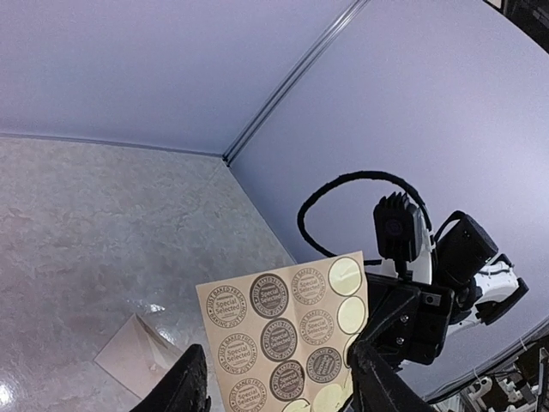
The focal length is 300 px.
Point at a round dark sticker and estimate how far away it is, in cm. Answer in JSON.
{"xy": [268, 291], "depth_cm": 17.3}
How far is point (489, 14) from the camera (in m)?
0.57
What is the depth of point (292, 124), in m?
0.93
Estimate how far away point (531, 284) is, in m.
0.55
